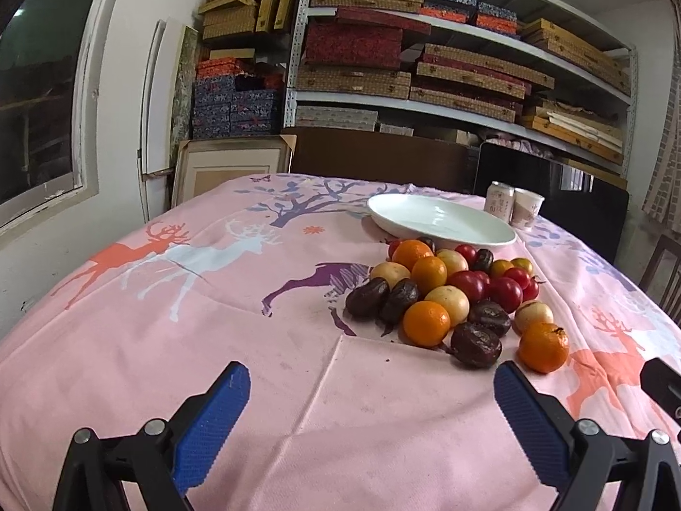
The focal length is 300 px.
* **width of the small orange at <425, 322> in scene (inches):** 1.5
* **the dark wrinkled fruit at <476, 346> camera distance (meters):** 0.214
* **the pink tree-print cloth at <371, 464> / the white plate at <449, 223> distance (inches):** 19.3
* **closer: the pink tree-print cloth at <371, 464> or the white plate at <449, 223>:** pink tree-print cloth
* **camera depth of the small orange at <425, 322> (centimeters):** 23.1
